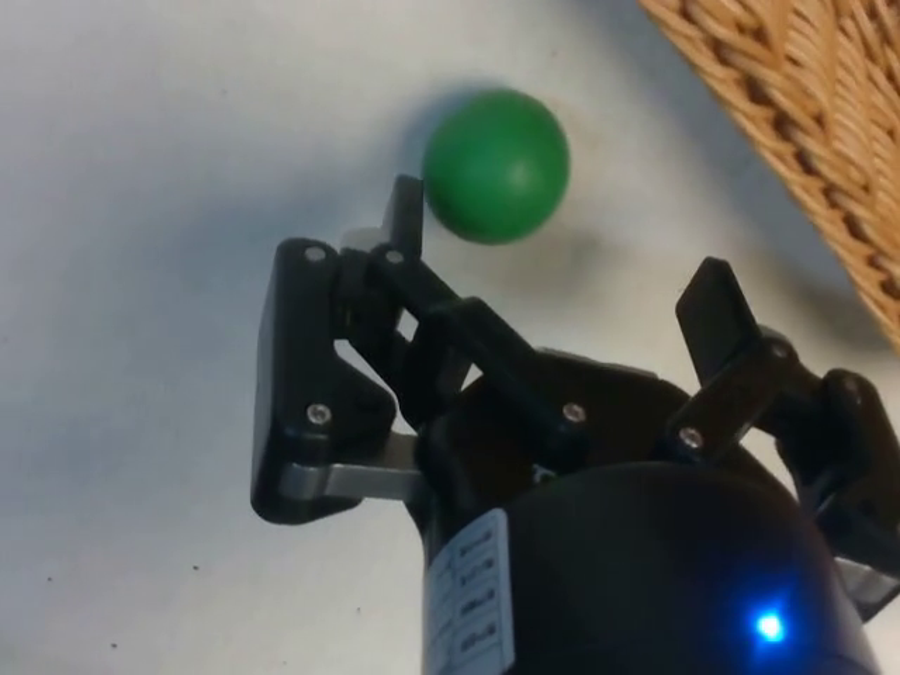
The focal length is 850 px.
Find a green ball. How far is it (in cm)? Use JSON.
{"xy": [497, 165], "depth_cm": 23.2}
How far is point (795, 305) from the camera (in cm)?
31.7
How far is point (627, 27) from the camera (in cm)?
24.6
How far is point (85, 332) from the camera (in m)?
0.312
